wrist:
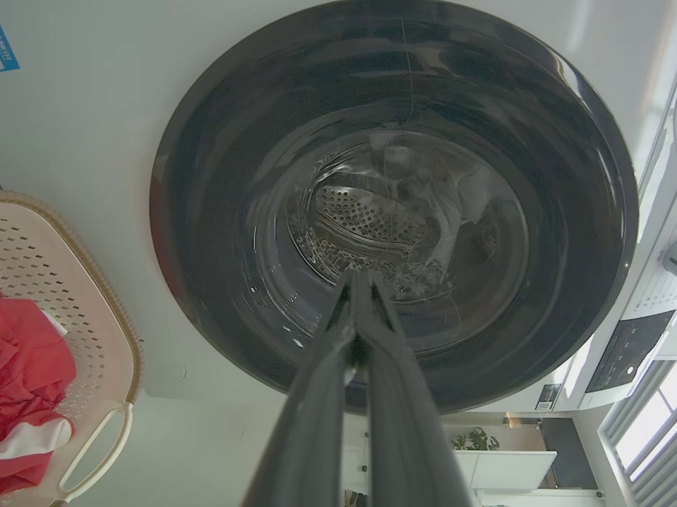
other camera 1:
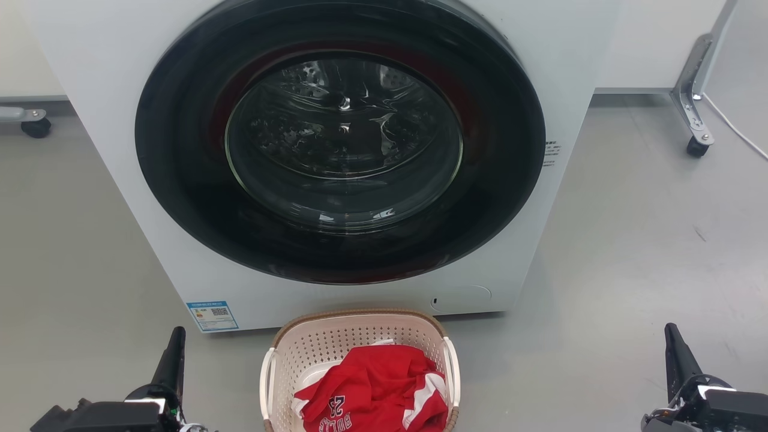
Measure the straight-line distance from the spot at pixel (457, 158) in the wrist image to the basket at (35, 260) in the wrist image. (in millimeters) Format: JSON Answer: {"estimate_mm": 454}
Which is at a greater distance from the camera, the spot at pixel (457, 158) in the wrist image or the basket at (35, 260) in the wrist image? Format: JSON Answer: {"estimate": "basket at (35, 260) in the wrist image"}
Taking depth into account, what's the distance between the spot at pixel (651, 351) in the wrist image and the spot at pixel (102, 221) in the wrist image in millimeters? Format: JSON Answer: {"estimate_mm": 726}
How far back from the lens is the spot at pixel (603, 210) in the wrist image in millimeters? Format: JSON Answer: {"estimate_mm": 283}
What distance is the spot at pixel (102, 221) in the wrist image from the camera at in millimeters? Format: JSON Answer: {"estimate_mm": 404}
